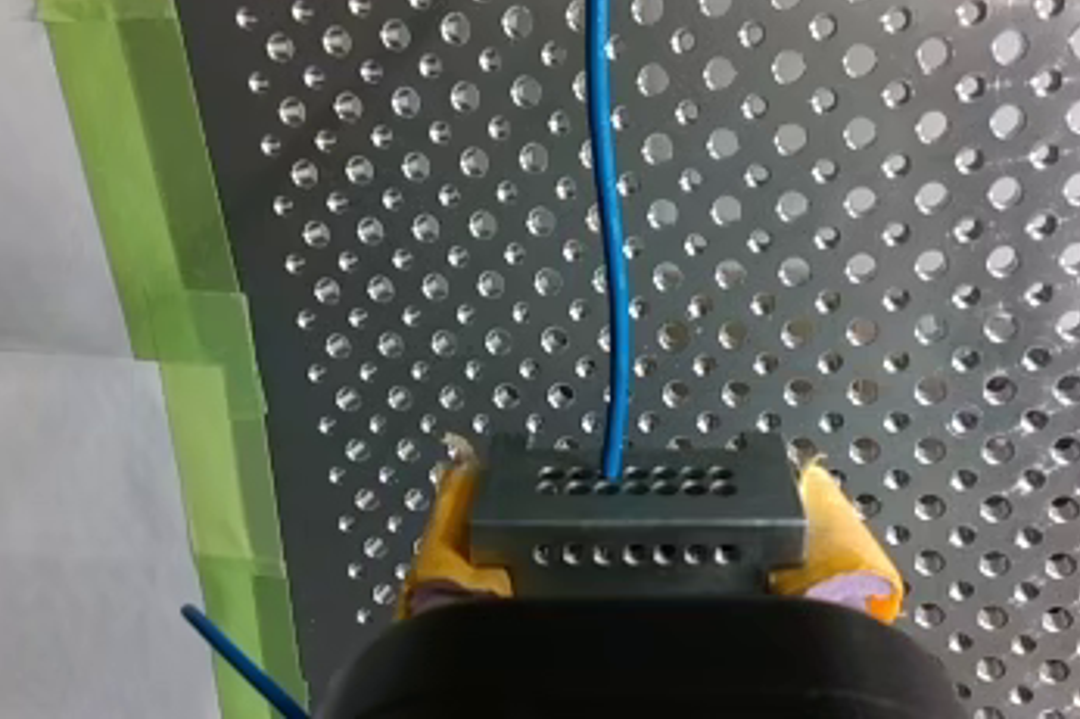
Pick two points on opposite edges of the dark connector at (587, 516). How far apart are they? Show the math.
Physical size ≈ 4.1 cm
Edge pixels: (471, 516), (804, 516)
Size in the image = 804 − 471 = 333 px
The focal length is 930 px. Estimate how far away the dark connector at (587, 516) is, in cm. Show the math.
Depth = focal length × physical size ÷ size in the image = 930 × 4.1 ÷ 333 = 11.5 cm
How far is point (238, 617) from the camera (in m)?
0.381
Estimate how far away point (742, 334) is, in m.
0.303
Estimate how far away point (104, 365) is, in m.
0.356
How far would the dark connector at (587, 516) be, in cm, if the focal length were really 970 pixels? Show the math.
Depth = focal length × physical size ÷ size in the image = 970 × 4.1 ÷ 333 = 11.9 cm
